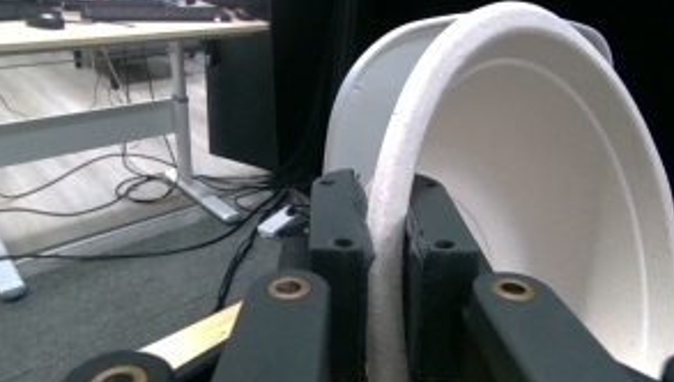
Input: From where this photo was taken, how far away is the point at (x=28, y=222)? Tell me briefly.
Output: That's 1.805 meters.
Input: From the point at (x=28, y=222), how far is the point at (x=539, y=109)? Tell me briefly.
Output: The distance is about 2.022 meters.
Input: Distance from camera: which is greater, the point at (x=456, y=104) or the point at (x=399, y=261)? Tell me briefly.
Output: The point at (x=456, y=104) is further away.
Input: The point at (x=415, y=31): less than 0.4 meters from camera?
Output: yes
Input: How far into the scene is the point at (x=272, y=166), counting from the camera? Tell me briefly.
Output: The depth is 1.935 meters.
Input: Say how far the point at (x=399, y=261) is from the point at (x=415, y=31). Tell me briefly.
Output: Approximately 0.134 meters.
Input: how much further is the point at (x=539, y=109) than the point at (x=346, y=219) from the cam
Tell me briefly.
Output: Approximately 0.085 meters.
